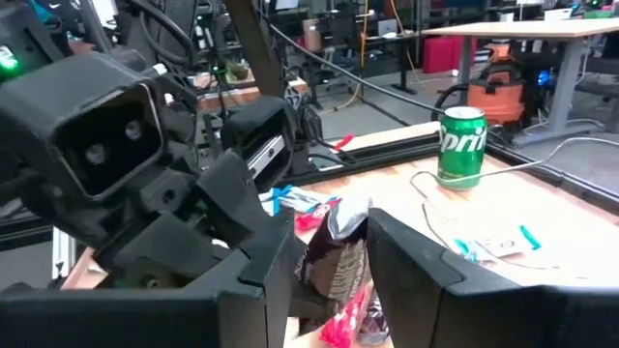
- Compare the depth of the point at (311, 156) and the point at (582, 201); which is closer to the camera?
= point at (582, 201)
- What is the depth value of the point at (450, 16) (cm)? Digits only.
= 442.2
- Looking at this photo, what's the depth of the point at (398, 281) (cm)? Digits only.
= 7.9
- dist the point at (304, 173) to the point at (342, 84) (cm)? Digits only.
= 387.3
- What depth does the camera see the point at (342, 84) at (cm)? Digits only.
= 423.5
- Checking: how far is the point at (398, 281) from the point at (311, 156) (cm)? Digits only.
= 52.7
